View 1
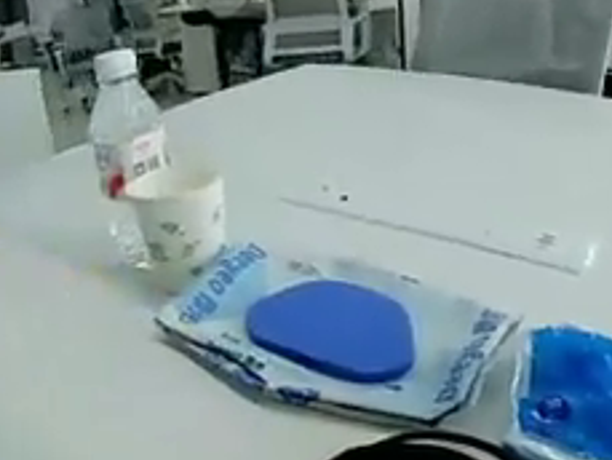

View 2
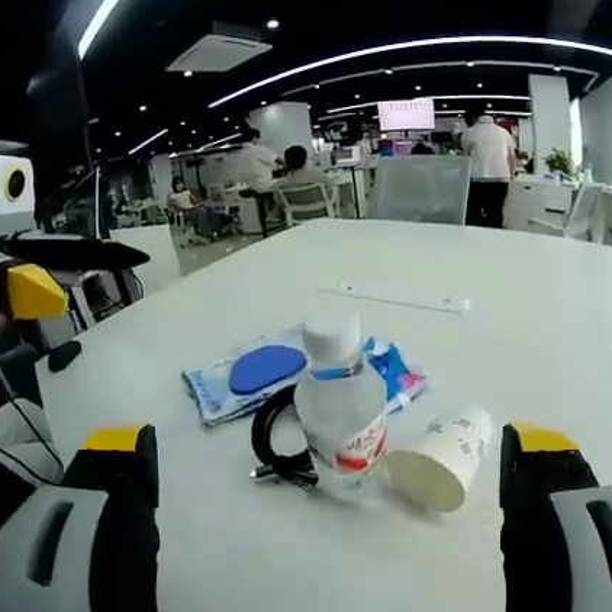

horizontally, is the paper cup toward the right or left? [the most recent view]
Right

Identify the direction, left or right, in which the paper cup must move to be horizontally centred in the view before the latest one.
Right

